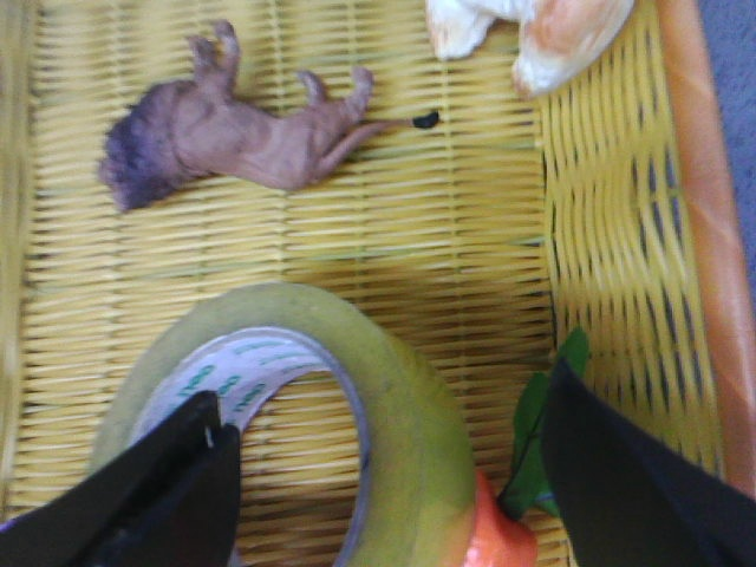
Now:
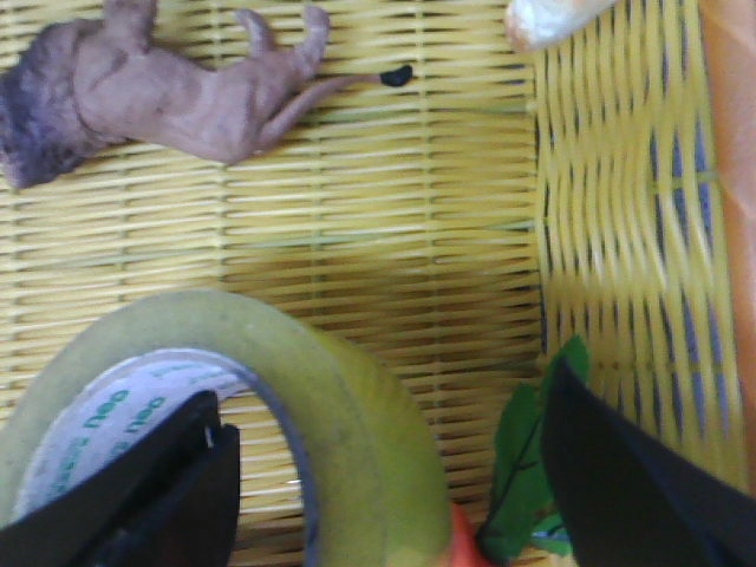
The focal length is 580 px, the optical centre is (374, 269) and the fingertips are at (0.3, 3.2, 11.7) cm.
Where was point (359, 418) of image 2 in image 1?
[400, 372]
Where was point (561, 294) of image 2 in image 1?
[568, 298]
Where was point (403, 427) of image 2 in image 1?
[435, 385]
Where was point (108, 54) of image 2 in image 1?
[200, 107]
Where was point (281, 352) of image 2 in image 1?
[339, 326]
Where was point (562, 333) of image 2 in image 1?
[570, 330]
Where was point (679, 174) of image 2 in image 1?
[655, 191]
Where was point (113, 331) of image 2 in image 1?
[205, 316]
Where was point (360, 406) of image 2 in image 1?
[401, 365]
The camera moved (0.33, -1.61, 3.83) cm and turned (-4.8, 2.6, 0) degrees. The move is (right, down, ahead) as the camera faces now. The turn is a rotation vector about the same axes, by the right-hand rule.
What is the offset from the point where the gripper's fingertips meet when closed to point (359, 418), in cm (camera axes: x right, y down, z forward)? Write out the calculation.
Same point in image 1: (400, 372)
Lens distortion: small
With the camera's turn undone = (400, 372) rotated by (4.8, -2.6, 0) degrees = (374, 322)
Parallax in y = 322 − 418 = -96 px
Pixels from centre = 322 − 269 = 53 px
Depth = (focal length × move down − pixels from centre × move ahead) ÷ parallax = (580 × (-1.61) − 53 × 3.83) ÷ (-96) = (-933.8 − 202.99) ÷ (-96) = -1136.79 ÷ (-96) = 11.8 cm
Right of the camera = (x − centre x) × depth ÷ focal length = (359 − 374) × 11.8 ÷ 580 = -0.3 cm
Down from the camera = (y − centre y) × depth ÷ focal length = (418 − 269) × 11.8 ÷ 580 = 3.0 cm
From the fingertips = (right, down, depth) − fingertips = (-0.3, 3.0, 11.8) − (0.3, 3.2, 11.7) = (-0.6, -0.2, 0.1) cm
Would closing now pinch that exact spot? yes
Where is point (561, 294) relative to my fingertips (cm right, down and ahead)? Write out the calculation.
Same point in image 1: (568, 298)
Lens distortion: small
With the camera's turn undone = (568, 298) rotated by (4.8, -2.6, 0) degrees = (539, 249)
Parallax in y = 249 − 294 = -45 px
Pixels from centre = 249 − 269 = -20 px
Depth = (focal length × move down − pixels from centre × move ahead) ÷ parallax = (580 × (-1.61) − (-20) × 3.83) ÷ (-45) = (-933.8 − (-76.6)) ÷ (-45) = -857.2 ÷ (-45) = 19.0 cm
Right of the camera = (x − centre x) × depth ÷ focal length = (561 − 374) × 19.0 ÷ 580 = 6.1 cm
Down from the camera = (y − centre y) × depth ÷ focal length = (294 − 269) × 19.0 ÷ 580 = 0.8 cm
From the fingertips = (right, down, depth) − fingertips = (6.1, 0.8, 19.0) − (0.3, 3.2, 11.7) = (5.8, -2.4, 7.3) cm
Would closing now pinch that exact spot? no
